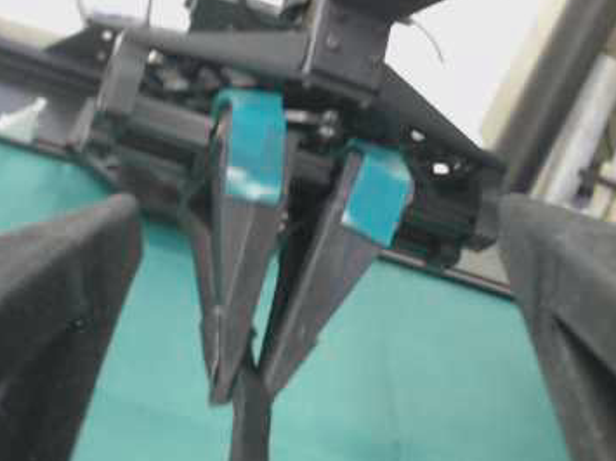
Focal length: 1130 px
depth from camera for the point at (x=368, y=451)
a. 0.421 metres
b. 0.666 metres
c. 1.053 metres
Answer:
b
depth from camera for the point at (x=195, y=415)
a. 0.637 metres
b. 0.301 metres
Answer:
a
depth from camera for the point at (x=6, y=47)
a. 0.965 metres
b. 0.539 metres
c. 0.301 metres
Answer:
a
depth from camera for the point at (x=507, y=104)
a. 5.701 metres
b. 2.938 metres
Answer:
b
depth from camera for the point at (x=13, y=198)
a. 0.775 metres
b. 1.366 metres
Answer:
a
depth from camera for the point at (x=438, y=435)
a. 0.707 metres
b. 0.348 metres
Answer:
a
